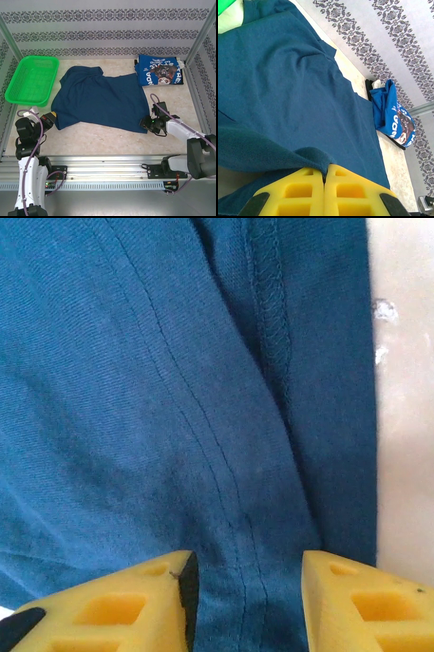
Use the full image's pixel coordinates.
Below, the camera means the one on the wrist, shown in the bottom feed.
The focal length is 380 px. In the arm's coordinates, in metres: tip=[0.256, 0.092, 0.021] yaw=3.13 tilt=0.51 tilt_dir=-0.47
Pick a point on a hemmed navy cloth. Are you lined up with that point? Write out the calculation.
Hemmed navy cloth: pixel (133, 386)
Going straight down, the gripper lands at: (262, 554)
Error right in the picture ≈ -0.038 m
Error up in the picture ≈ 0.043 m
Picture right, in the arm's axes = (cos(yaw), sin(yaw)) = (cos(3.13), sin(3.13)) = (-1.000, 0.012)
Picture up, in the arm's axes = (-sin(yaw), cos(yaw)) = (-0.012, -1.000)
Move = error right × picture right + error up × picture up = -0.038 × (-1.000, 0.012) + 0.043 × (-0.012, -1.000) = (0.037, -0.043) m
New position = tip + move = (0.256, 0.092) + (0.037, -0.043) = (0.293, 0.049) m
Length of the move = √(0.037² + (-0.043)²) = 0.057 m
Lined up (within 0.02 m)? 0.057 ≥ 0.02, so no
